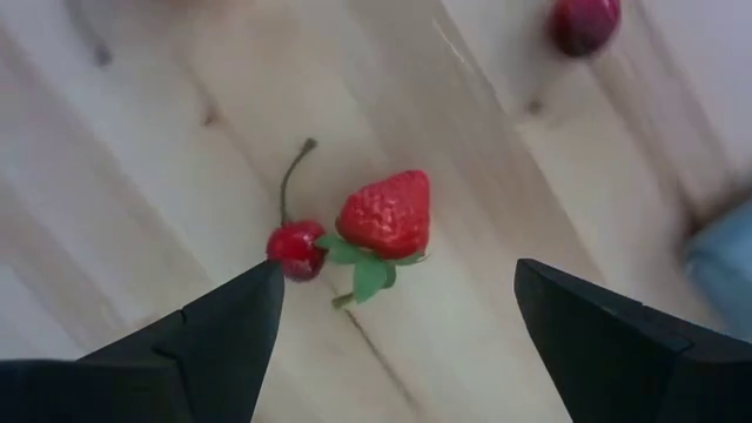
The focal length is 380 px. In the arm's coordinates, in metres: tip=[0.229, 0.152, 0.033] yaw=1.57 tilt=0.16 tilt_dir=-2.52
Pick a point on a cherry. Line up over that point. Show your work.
Cherry: pixel (294, 249)
Where the gripper would land: (410, 257)
Offset right in the image ~ -0.040 m
Offset up in the image ~ -0.001 m
Image right, in the arm's axes = (cos(yaw), sin(yaw)) = (cos(1.57), sin(1.57)) = (0.001, 1.000)
Image up, in the arm's axes = (-sin(yaw), cos(yaw)) = (-1.000, 0.001)
Move = offset right * image right + offset up * image up = -0.040 * (0.001, 1.000) + (-0.001) * (-1.000, 0.001) = (0.001, -0.040) m
Target = tip + move = (0.229, 0.152) + (0.001, -0.040) = (0.230, 0.112) m
Distance to move = sqrt(0.001**2 + (-0.040)**2) = 0.040 m
Lined up before moving (within 0.02 m)? 0.040 >= 0.02, so no
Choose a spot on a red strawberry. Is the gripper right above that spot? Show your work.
Red strawberry: pixel (384, 217)
Where the gripper would land: (410, 257)
Offset right in the image ~ -0.008 m
Offset up in the image ~ 0.013 m
Image right, in the arm's axes = (cos(yaw), sin(yaw)) = (cos(1.57), sin(1.57)) = (0.001, 1.000)
Image up, in the arm's axes = (-sin(yaw), cos(yaw)) = (-1.000, 0.001)
Move = offset right * image right + offset up * image up = -0.008 * (0.001, 1.000) + 0.013 * (-1.000, 0.001) = (-0.013, -0.008) m
Target = tip + move = (0.229, 0.152) + (-0.013, -0.008) = (0.216, 0.144) m
Distance to move = sqrt((-0.013)**2 + (-0.008)**2) = 0.015 m
Lined up (within 0.02 m)? 0.015 < 0.02, so yes
